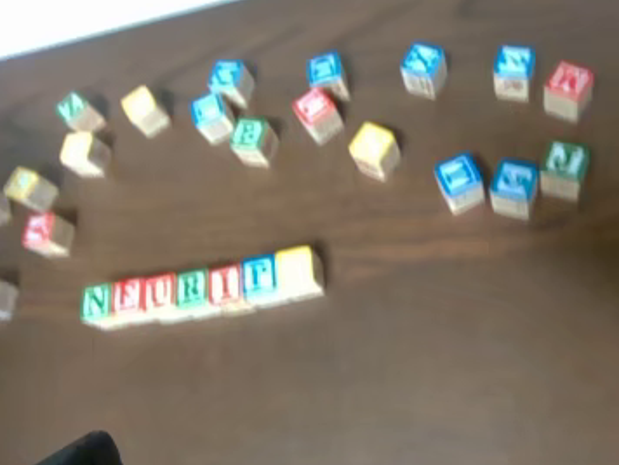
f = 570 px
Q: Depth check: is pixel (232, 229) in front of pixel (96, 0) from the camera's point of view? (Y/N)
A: Y
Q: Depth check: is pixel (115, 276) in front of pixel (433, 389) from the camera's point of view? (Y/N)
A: N
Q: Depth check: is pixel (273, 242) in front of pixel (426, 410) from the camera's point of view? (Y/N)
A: N
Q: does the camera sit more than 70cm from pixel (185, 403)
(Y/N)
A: N
